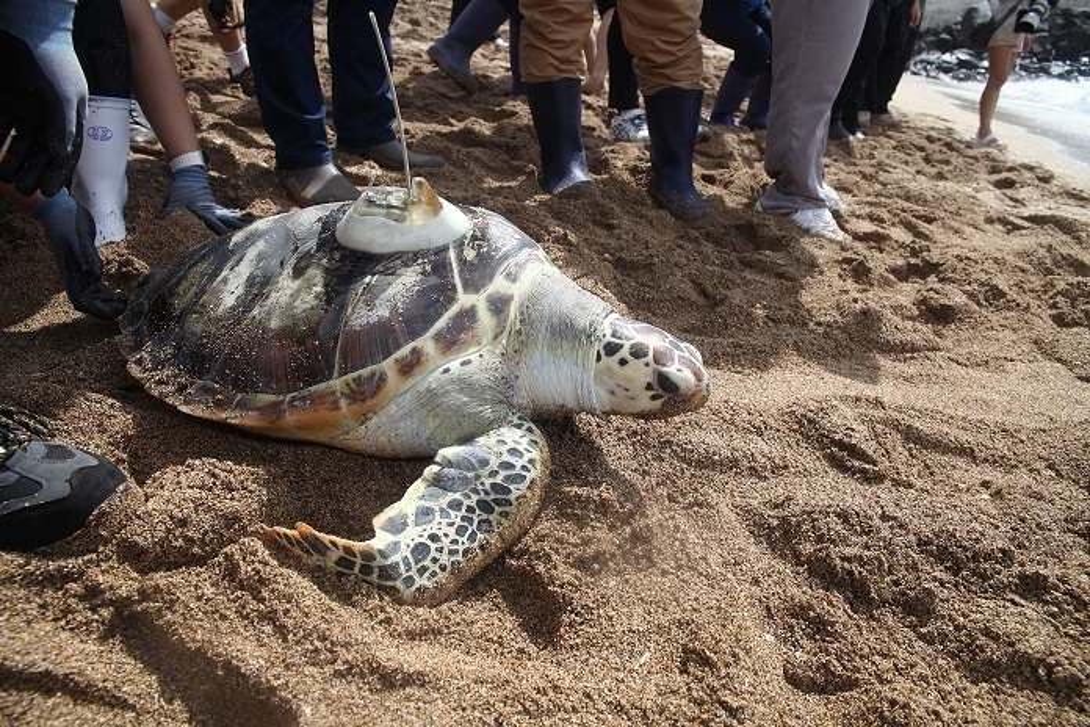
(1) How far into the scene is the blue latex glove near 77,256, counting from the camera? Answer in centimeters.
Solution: Roughly 128.4 cm from the viewpoint.
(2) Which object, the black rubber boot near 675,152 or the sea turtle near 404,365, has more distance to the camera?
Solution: That would be the black rubber boot.
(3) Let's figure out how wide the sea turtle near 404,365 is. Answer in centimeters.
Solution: 52.2 cm
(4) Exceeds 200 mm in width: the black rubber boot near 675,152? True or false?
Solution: false
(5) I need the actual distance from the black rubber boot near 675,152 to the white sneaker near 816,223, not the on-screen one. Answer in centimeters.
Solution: Looks like 36.2 cm.
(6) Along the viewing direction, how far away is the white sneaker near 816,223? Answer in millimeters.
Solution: I'd estimate 1915 mm.
